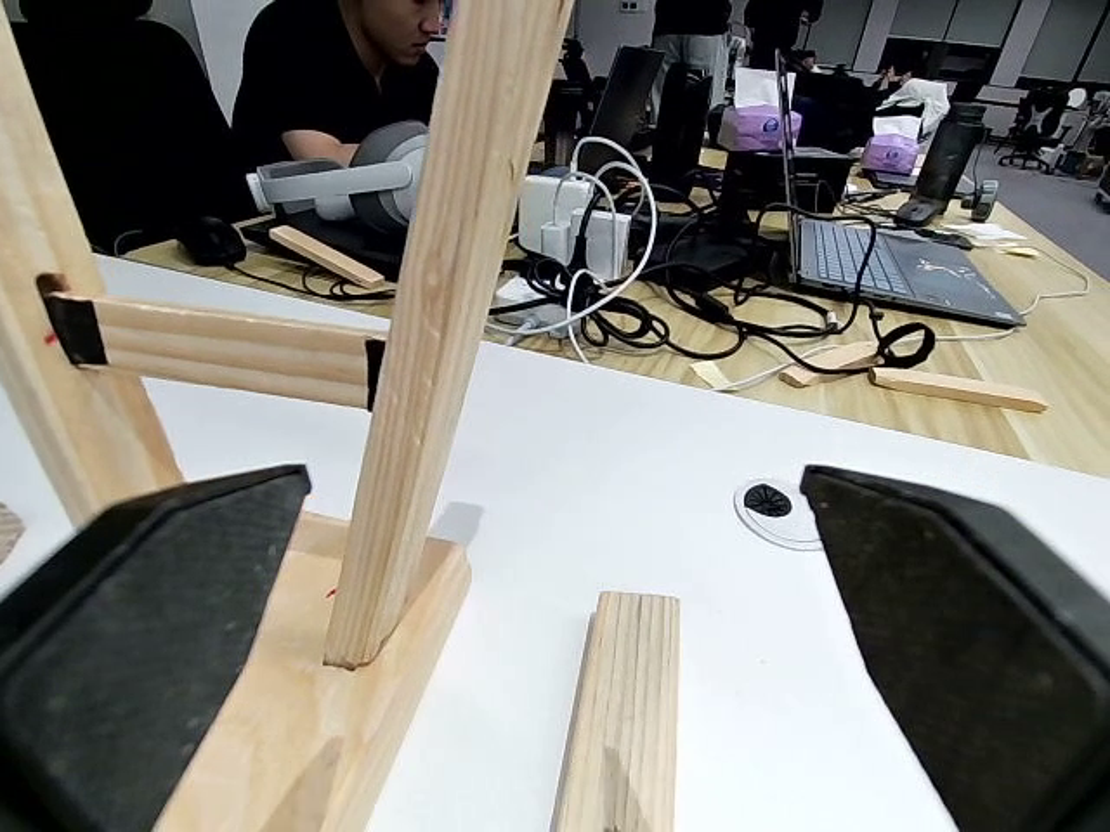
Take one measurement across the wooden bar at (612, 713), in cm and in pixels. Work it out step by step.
Actual size ≈ 3.6 cm
Opposite edges: (577, 712), (677, 715)
Size in the image = √((677 − 577)² + (715 − 712)²) = 100 px
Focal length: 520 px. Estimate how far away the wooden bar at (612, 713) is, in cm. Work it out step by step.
Depth = focal length × actual size ÷ size in the image = 520 × 3.6 ÷ 100 = 18.7 cm
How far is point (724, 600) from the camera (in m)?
0.253
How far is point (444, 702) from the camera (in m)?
0.207
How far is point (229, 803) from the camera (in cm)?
15.4
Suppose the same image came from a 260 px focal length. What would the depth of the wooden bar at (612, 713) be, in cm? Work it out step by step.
Depth = focal length × actual size ÷ size in the image = 260 × 3.6 ÷ 100 = 9.4 cm
